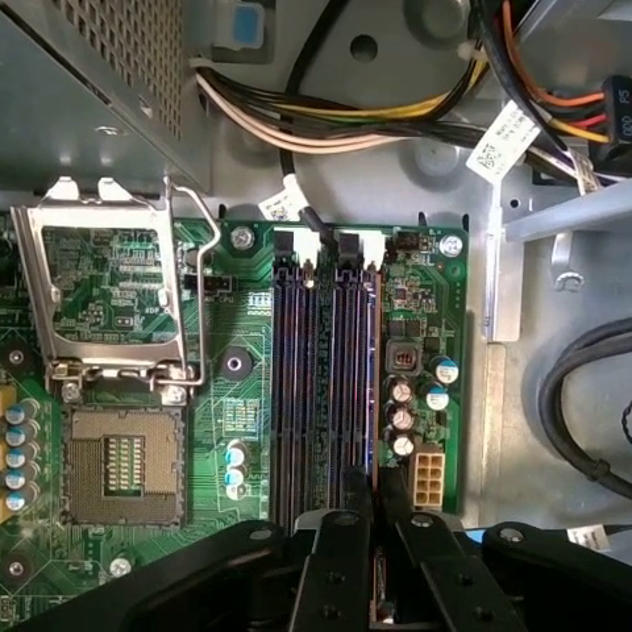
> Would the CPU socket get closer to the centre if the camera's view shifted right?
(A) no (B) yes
A
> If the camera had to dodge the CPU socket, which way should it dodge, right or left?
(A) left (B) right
B
